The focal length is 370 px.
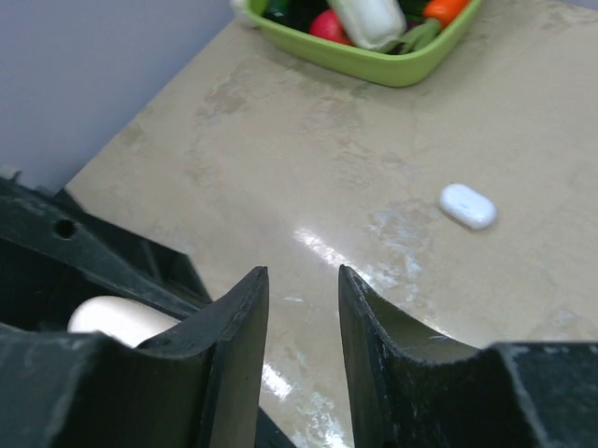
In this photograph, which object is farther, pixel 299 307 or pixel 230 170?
pixel 230 170

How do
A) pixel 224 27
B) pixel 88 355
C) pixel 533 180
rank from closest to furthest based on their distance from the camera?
pixel 88 355 < pixel 533 180 < pixel 224 27

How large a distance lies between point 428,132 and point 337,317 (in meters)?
0.282

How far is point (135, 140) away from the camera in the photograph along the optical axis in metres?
0.658

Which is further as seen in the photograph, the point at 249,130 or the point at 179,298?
the point at 249,130

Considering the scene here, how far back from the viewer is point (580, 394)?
0.031m

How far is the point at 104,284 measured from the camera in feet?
0.479

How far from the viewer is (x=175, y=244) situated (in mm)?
543

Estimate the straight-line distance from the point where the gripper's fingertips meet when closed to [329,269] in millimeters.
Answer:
319

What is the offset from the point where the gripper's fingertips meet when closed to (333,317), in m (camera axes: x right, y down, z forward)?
(0.033, 0.087, 0.290)

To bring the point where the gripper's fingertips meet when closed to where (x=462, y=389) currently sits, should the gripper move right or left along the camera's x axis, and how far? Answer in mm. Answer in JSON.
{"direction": "right", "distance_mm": 19}

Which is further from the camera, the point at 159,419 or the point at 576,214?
the point at 576,214

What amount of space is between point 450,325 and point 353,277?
1.065 ft

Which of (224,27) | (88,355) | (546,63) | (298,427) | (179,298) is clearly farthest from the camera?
(224,27)

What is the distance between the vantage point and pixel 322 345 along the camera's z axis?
0.429 m

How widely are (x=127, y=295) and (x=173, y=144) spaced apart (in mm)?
536

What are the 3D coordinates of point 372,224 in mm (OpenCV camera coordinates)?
(85, -7, 473)

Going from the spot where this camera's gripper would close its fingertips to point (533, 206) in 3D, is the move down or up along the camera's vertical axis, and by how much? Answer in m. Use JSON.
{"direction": "up", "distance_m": 0.045}

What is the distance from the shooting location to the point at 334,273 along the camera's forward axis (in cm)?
46.1

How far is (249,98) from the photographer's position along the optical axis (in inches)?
24.55

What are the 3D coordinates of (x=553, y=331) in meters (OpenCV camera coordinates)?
(0.254, 0.105, 0.373)

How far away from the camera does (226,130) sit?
0.609 metres

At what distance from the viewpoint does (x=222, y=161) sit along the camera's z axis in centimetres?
58.3

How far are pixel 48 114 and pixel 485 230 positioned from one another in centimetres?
69.1

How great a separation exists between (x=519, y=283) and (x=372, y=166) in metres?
0.231

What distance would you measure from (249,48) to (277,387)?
0.584 meters

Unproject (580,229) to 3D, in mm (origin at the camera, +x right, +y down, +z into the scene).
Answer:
(306, -1, 405)
